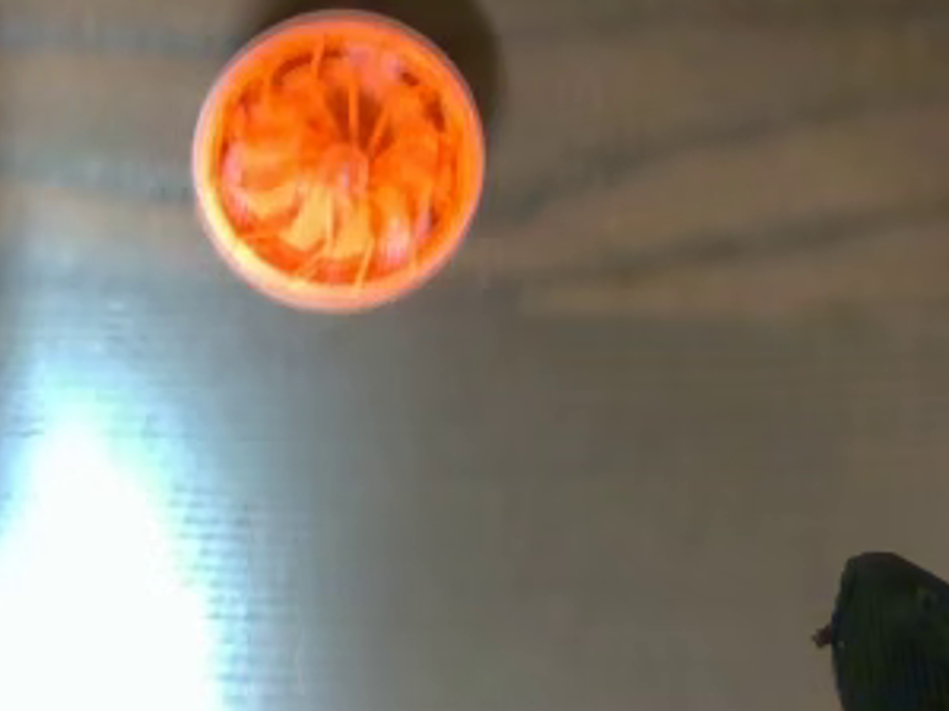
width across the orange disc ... 5.1 cm
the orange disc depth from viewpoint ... 18.1 cm
